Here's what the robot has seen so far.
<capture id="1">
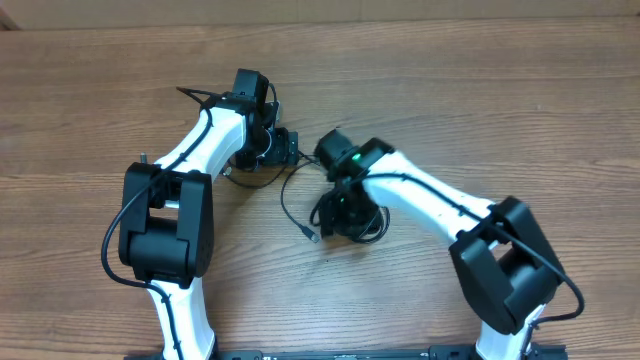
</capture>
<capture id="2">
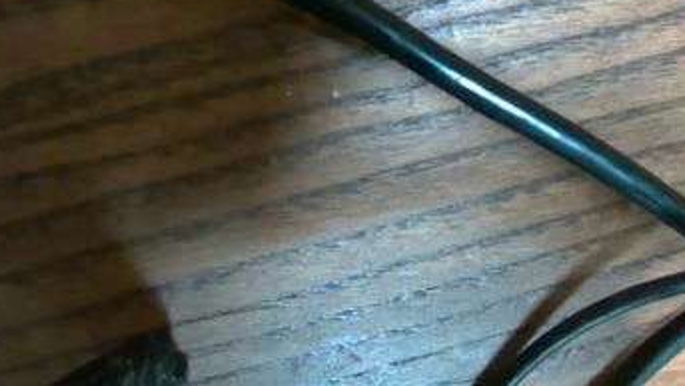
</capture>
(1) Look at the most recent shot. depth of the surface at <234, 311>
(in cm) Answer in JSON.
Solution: {"value_cm": 10.2}
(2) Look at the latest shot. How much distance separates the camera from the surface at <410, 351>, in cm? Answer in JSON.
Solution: {"value_cm": 10.8}
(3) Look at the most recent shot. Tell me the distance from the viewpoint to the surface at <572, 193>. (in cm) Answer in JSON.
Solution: {"value_cm": 10.0}
